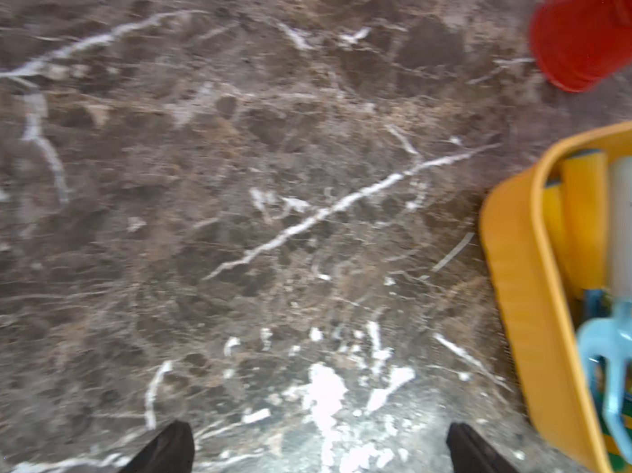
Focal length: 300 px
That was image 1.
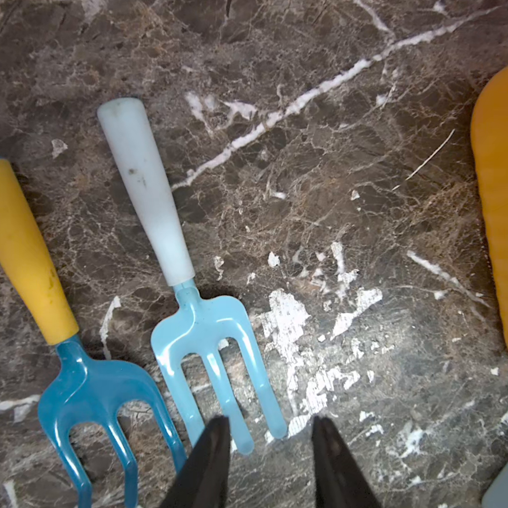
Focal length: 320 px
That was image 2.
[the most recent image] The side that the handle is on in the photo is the left.
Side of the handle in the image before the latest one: right.
